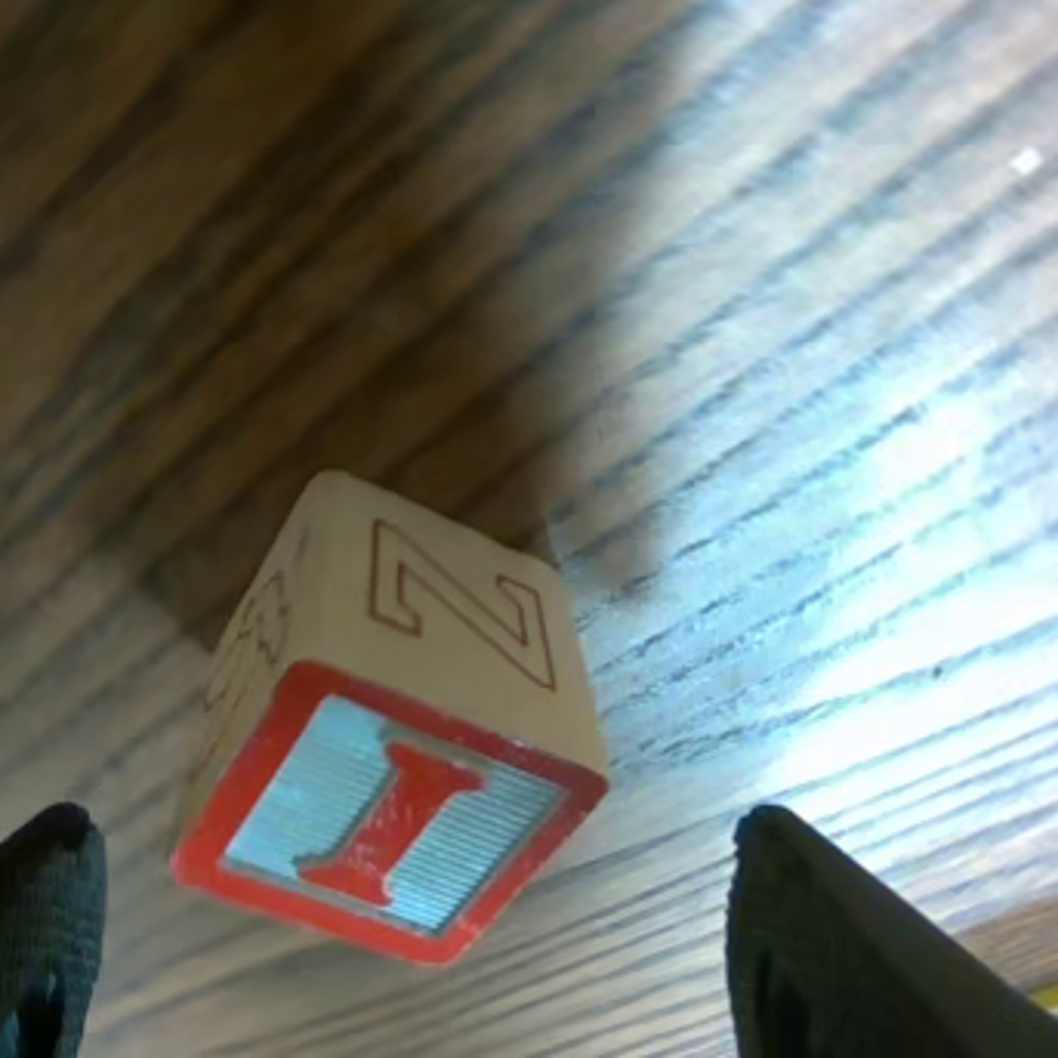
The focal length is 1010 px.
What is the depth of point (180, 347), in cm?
9.5
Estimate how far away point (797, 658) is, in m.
0.12
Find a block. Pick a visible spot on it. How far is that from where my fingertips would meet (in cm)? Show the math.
Where the fingertips would meet: at (391, 860), depth ≈ 9.5 cm
Block: at (402, 766), depth ≈ 8.2 cm
Forward = object depth - fingertip depth = 8.2 - 9.5 = -1.3 cm
Right of the fingertips ≈ 0.1 cm
Down from the fingertips ≈ -1.2 cm
Straight-line distance = √(forward² + right² + down²) = √((-1.3)² + 0.1² + (-1.2)²) = 1.8 cm
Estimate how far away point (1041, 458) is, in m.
0.10
